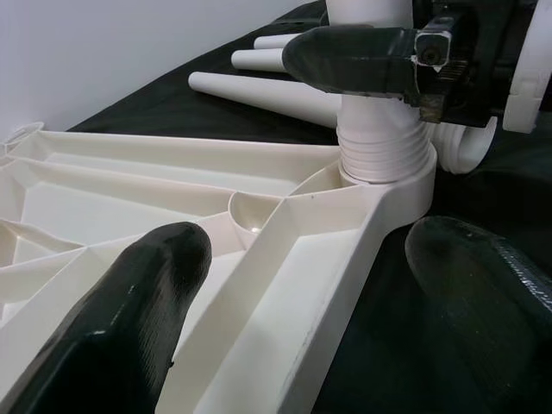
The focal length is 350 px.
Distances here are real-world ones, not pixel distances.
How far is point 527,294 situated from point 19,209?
0.449 m

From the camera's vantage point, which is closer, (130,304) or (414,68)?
(130,304)

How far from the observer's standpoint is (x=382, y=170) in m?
0.186

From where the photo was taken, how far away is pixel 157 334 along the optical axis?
2.71 inches

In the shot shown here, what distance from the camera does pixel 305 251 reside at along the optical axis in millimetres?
195

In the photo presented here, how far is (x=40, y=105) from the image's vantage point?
46.3 cm

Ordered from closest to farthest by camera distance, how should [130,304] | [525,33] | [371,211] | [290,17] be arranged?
[130,304]
[525,33]
[371,211]
[290,17]

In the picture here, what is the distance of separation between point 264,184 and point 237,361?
136 mm

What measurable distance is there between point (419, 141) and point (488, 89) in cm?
5.2

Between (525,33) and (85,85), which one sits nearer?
(525,33)

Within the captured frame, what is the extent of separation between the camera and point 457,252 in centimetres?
8.1

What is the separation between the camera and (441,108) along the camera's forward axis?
14.0 centimetres

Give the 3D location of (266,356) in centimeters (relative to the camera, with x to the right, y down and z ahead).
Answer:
(-0.5, 6.6, 15.4)

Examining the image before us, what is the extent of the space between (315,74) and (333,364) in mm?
128

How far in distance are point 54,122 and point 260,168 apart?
377mm

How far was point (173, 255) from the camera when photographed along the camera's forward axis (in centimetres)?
8.0

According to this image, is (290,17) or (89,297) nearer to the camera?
(89,297)

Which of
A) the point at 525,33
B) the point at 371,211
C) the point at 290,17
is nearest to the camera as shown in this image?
the point at 525,33

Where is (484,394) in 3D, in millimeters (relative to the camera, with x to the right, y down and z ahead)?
(43, 40, 73)

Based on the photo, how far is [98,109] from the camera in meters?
0.518

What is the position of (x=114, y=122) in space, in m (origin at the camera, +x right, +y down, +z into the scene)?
(-0.231, -0.119, 0.490)

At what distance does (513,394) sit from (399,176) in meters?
0.133

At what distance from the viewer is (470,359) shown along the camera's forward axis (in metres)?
0.078
